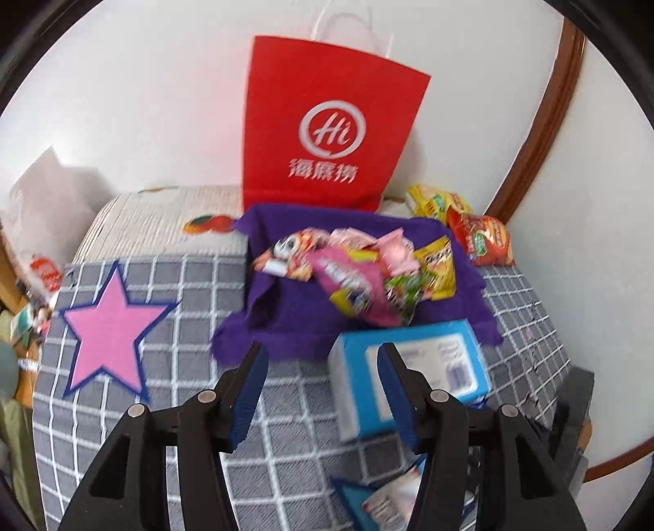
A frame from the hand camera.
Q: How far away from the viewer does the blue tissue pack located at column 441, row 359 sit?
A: roughly 0.210 m
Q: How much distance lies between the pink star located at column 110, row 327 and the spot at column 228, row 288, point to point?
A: roughly 0.156 m
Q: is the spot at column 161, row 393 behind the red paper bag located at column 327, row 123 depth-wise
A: nope
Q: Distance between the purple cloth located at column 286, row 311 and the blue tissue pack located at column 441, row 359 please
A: roughly 0.169 m
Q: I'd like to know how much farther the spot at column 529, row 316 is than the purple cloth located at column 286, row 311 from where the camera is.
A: roughly 0.096 m
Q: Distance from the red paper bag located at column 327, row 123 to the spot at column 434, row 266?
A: roughly 0.234 m
